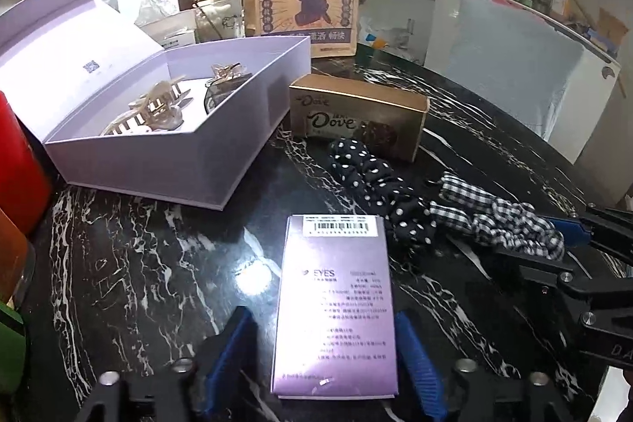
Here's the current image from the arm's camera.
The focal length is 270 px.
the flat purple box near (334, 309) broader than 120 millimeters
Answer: No.
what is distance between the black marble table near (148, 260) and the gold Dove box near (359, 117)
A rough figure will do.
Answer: 170 millimeters.
